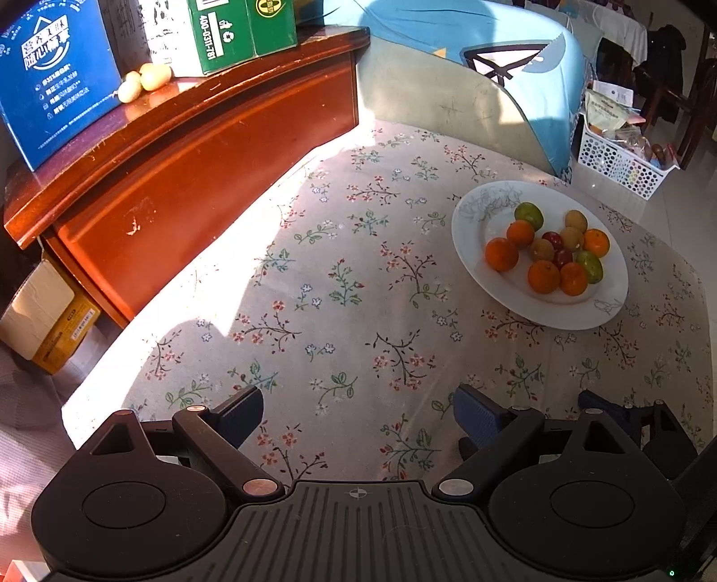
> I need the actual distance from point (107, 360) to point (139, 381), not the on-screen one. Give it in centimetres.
6 centimetres
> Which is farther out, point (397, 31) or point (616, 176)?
point (616, 176)
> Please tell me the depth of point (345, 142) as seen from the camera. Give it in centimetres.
43 centimetres
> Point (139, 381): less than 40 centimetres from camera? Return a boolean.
true
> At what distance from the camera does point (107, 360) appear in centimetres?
26 centimetres
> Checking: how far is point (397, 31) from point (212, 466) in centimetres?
50 centimetres
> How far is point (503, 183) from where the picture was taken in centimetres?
35 centimetres
